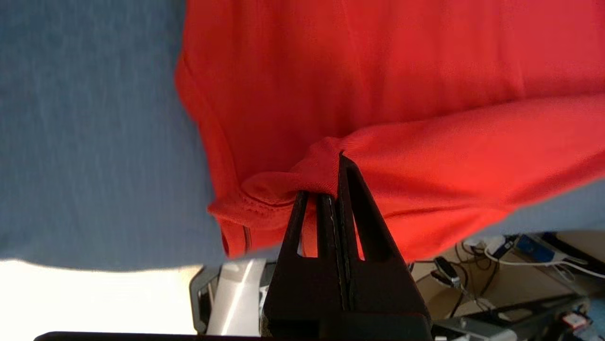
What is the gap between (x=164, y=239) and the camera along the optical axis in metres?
0.19

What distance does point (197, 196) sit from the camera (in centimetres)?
17.3

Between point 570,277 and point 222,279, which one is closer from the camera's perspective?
point 222,279

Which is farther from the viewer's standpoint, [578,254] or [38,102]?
[578,254]

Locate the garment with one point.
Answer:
(425, 95)

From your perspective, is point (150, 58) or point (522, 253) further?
point (522, 253)

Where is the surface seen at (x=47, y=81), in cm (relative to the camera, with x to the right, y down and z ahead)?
(-10.9, -4.0, 13.1)

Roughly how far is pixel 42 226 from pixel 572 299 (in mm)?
754

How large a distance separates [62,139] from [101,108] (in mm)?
25

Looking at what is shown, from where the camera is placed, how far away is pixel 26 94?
13.3 centimetres

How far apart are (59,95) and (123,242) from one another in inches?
3.59

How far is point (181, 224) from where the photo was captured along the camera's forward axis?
183 mm

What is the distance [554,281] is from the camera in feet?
3.78

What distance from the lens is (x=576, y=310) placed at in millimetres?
534

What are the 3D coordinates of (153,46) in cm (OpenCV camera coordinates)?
(-6.3, -5.5, 13.1)

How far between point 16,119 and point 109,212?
0.06m

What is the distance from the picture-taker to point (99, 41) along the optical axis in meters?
0.13

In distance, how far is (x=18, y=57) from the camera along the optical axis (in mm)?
127
